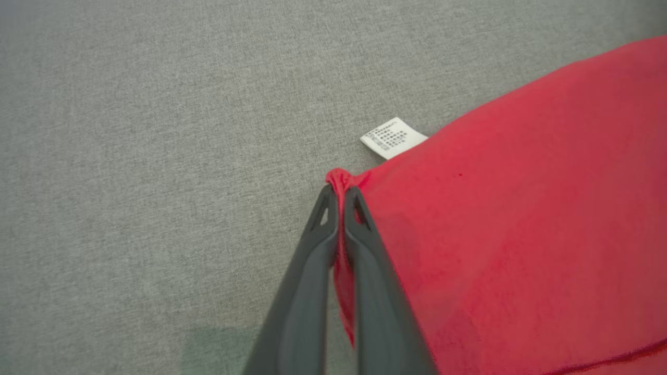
**Using depth, how far is the surface at 192,159 from the surface at 206,134?**
1.7 cm

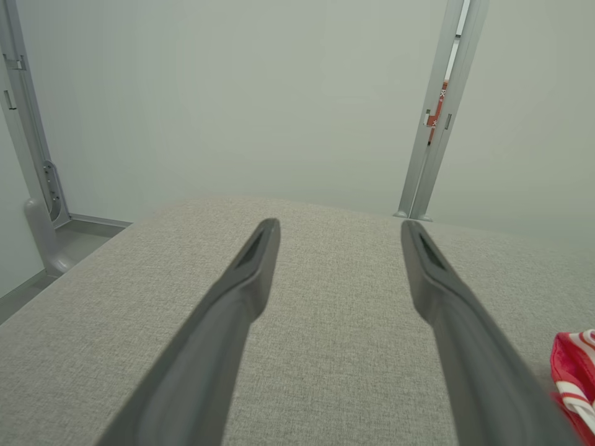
**Using depth, how far is the surface at 265,93 from the surface at 17,231?
1: 119.0 cm
2: 60.0 cm
3: 235.9 cm**
2: 60.0 cm

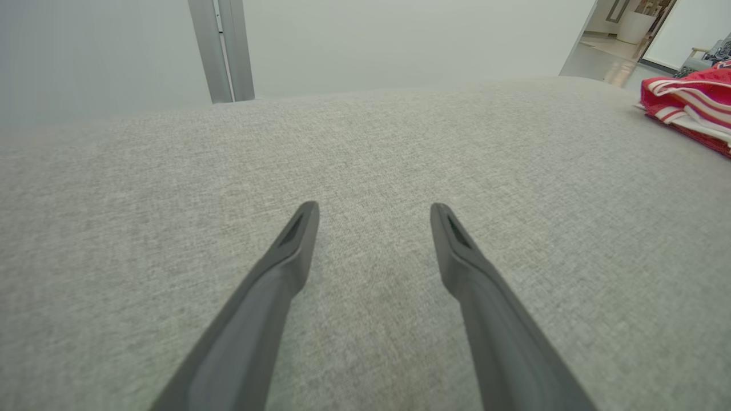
**Using depth, how far is the surface at 384,115 from the surface at 188,244?
1: 25.3 cm
2: 16.7 cm**
2: 16.7 cm

